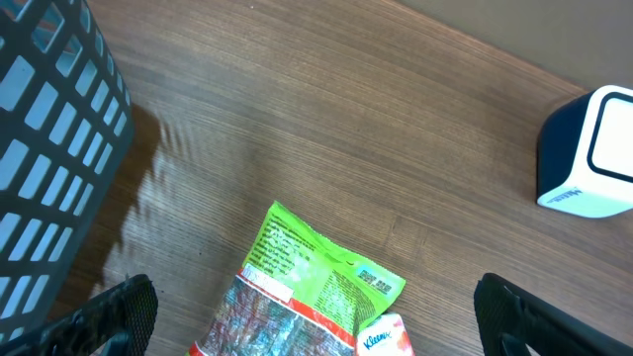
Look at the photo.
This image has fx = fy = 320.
What is the Euclidean distance from the gripper fingertips to the snack bag at (311, 292)? Measure in m. Answer: 0.186 m
